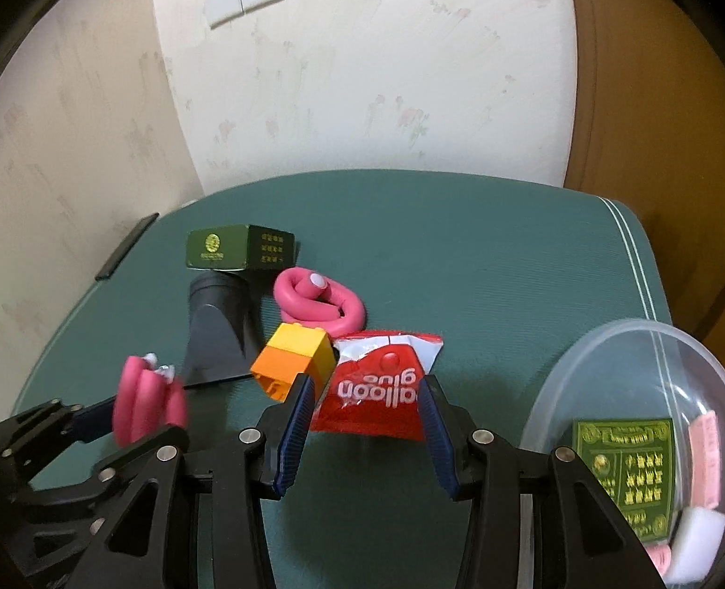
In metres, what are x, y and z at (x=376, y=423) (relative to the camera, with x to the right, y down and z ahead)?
(0.007, 0.060, 0.124)

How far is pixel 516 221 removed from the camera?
215 millimetres

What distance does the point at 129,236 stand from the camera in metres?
0.405

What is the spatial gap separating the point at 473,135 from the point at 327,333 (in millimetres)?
468

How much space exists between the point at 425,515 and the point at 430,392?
7.3 cm

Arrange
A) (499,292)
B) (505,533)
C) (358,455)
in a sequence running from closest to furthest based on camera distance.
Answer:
(505,533), (358,455), (499,292)

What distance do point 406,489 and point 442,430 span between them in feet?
0.229

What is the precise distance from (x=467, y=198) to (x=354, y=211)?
0.103 meters

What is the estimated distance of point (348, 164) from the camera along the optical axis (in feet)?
1.731

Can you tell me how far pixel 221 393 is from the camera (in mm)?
171

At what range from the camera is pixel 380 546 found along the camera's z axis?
0.100 meters

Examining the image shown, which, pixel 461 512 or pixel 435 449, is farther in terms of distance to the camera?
pixel 461 512

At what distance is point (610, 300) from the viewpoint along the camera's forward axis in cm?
16.2

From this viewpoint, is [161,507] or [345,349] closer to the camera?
[161,507]

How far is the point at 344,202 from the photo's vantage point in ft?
0.861

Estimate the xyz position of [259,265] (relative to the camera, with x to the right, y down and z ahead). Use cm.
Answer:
(-7.1, -2.0, 19.1)

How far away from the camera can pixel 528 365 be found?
153 mm

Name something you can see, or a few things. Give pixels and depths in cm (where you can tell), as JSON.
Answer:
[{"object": "green card", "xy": [630, 471]}, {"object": "clear plastic bowl", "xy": [597, 363]}, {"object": "red balloon-glue packet", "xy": [377, 391], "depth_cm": 13.3}]
